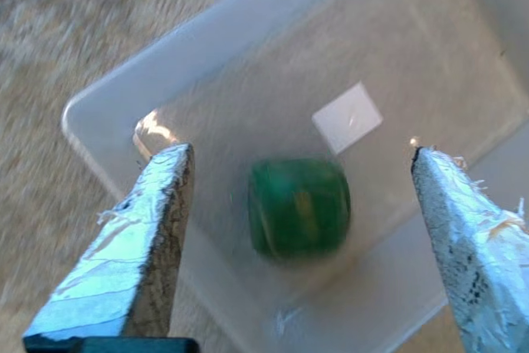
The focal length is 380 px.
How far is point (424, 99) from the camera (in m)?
0.265
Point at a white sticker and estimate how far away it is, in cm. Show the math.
Position in the image: (347, 117)
Opposite edges: (322, 136), (372, 101)
Size in the image = √((372 − 322)² + (136 − 101)²) = 61 px
Physical size ≈ 4.3 cm
Distance from the camera = focal length × physical size ÷ size in the image = 380 × 4.3 ÷ 61 = 26.8 cm
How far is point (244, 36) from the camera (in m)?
0.238
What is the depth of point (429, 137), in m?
0.267
